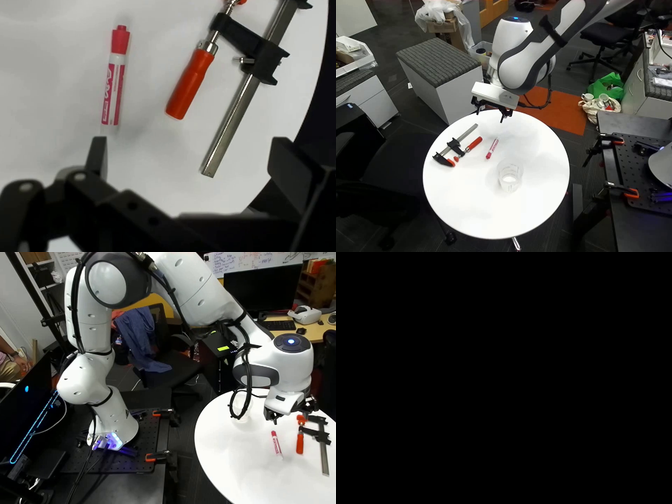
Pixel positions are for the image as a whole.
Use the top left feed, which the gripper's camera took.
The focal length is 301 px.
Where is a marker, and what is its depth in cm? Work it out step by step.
Location: (114, 87)
Opposite edges: (109, 125), (121, 24)
Size in the image = sqrt((121 - 109)**2 + (125 - 24)**2) = 102 px
Actual size ~ 10.7 cm
Depth = focal length * actual size / size in the image = 301 * 10.7 / 102 = 31.6 cm
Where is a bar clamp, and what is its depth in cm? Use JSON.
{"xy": [261, 59], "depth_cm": 34.9}
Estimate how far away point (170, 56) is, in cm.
33.8
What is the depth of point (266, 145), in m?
0.41
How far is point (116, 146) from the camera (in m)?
0.35
